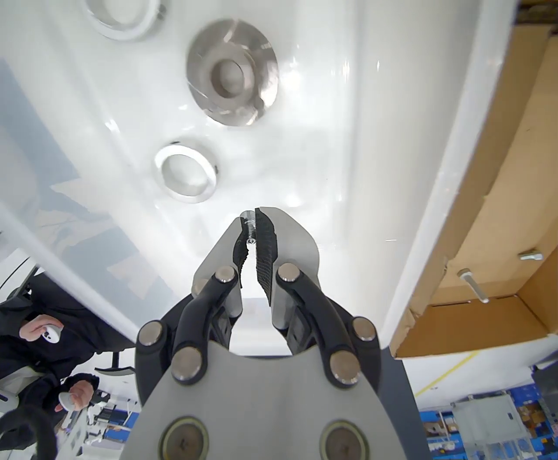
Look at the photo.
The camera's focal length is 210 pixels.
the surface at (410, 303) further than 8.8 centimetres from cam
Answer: yes
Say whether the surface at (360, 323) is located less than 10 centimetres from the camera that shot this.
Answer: yes
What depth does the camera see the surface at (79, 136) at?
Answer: 16.0 centimetres
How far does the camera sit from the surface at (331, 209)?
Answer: 18.8 centimetres
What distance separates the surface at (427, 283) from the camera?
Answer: 16.3 centimetres
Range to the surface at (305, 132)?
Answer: 14.7 centimetres
